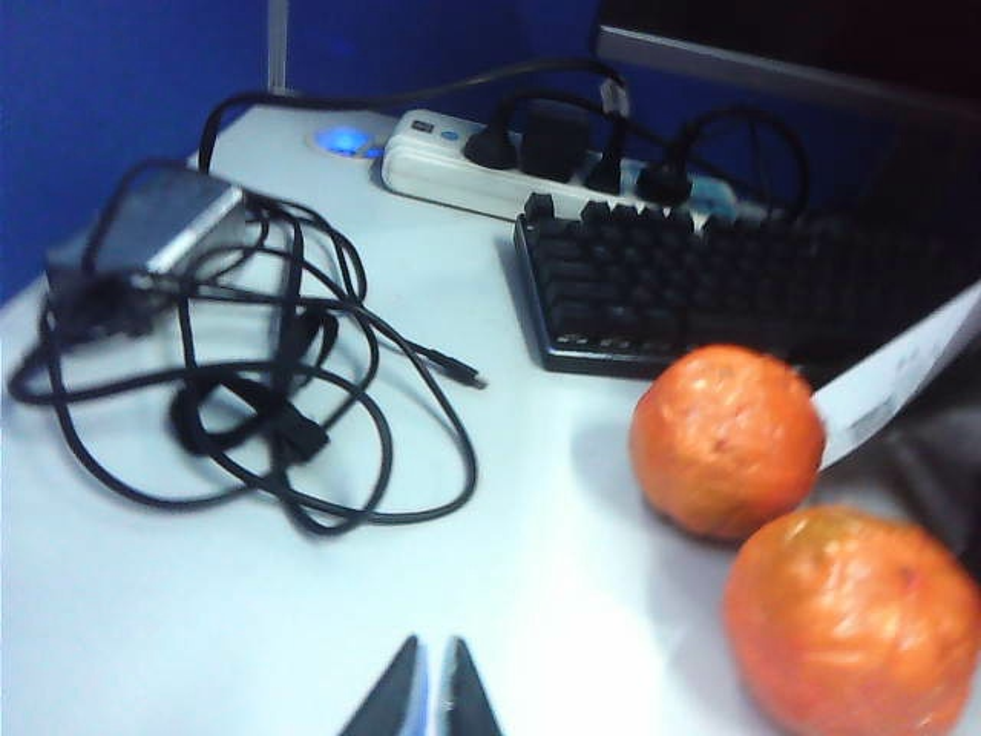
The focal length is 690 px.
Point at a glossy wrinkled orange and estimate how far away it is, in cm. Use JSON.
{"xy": [727, 433], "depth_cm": 26.0}
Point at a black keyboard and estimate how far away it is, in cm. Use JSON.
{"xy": [632, 287], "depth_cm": 39.5}
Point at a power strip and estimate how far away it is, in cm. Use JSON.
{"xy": [423, 164], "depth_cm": 49.3}
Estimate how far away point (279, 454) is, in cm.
27.4
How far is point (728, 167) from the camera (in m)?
0.596
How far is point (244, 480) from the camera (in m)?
0.255
